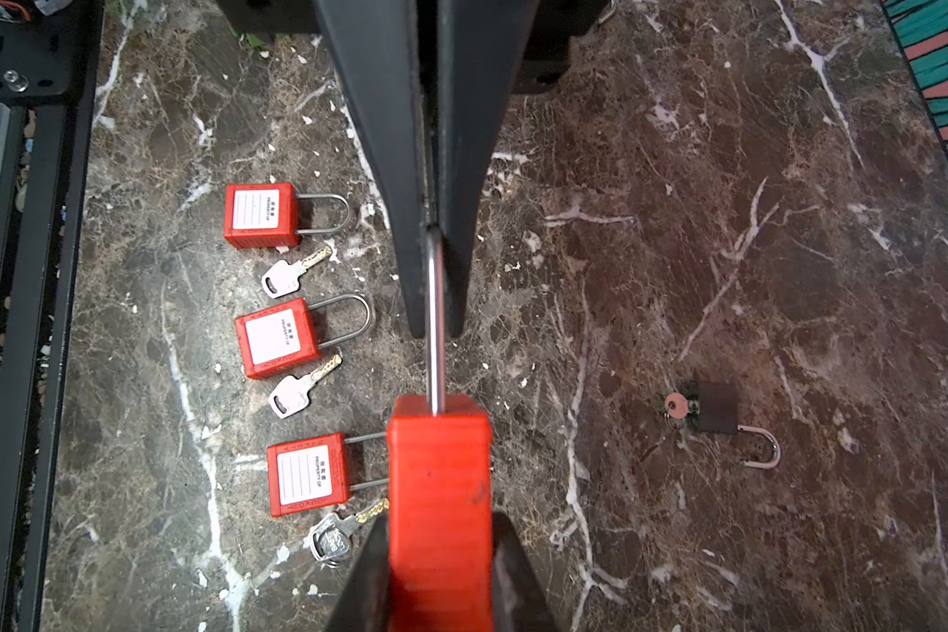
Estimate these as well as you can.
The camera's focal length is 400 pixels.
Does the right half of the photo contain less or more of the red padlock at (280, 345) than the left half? Less.
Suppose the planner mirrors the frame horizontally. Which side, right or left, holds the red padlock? Right.
